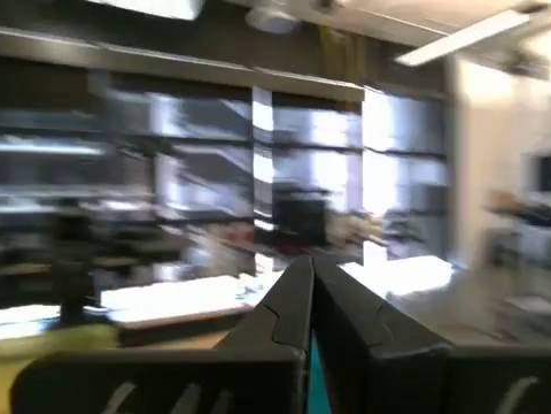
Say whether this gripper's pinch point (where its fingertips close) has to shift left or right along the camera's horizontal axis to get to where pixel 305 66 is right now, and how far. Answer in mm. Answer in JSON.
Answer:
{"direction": "right", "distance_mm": 266}

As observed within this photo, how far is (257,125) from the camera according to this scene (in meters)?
3.262

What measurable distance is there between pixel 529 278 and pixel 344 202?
184.0cm

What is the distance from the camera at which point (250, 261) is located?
10.624ft

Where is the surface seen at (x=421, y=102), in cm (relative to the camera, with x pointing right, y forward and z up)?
(151.5, 382.1, 107.6)

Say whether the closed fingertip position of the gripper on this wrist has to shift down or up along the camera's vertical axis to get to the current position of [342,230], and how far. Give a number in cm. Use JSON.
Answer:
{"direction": "down", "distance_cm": 18.0}

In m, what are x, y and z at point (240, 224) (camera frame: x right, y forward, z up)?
(-0.300, 3.214, -0.153)

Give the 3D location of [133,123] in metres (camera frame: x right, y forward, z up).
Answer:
(-1.118, 2.936, 0.657)

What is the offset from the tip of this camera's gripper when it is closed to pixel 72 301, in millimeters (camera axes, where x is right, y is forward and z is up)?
(-385, 574, -156)

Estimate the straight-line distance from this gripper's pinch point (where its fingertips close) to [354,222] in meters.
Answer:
3.254

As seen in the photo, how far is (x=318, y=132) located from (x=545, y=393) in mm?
3533

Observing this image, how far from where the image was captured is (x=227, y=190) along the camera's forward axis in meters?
3.186

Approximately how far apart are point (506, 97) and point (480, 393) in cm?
441.9

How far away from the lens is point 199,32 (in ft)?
10.000

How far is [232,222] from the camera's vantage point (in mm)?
3192

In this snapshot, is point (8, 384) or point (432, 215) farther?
point (432, 215)

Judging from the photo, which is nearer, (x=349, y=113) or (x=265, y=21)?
(x=265, y=21)

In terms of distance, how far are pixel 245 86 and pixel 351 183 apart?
1.344 m

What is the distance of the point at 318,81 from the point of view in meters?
3.433

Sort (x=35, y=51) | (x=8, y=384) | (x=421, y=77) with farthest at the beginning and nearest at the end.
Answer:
1. (x=421, y=77)
2. (x=35, y=51)
3. (x=8, y=384)

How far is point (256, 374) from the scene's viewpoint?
1.37 inches

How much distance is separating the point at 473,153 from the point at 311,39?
2042 millimetres

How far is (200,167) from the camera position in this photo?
122.58 inches

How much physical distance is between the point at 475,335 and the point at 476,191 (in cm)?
162.3

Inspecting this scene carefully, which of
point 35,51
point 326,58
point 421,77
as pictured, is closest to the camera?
point 35,51

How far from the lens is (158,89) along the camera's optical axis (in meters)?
2.987

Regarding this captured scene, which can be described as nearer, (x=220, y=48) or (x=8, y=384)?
(x=8, y=384)
